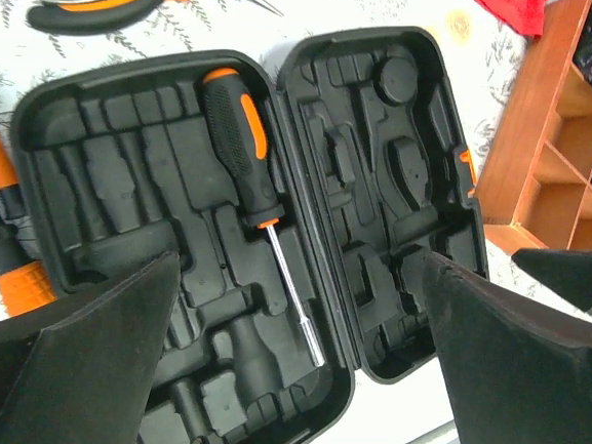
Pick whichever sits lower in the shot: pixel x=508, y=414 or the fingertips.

pixel x=508, y=414

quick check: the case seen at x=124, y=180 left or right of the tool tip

left

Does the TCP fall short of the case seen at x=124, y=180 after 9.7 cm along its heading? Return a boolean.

false

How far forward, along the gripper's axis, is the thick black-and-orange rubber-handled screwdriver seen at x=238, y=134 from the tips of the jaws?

about 10.2 cm

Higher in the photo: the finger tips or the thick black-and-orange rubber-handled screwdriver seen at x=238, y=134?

the thick black-and-orange rubber-handled screwdriver seen at x=238, y=134

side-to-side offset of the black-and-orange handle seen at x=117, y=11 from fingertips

left: 10.0 cm

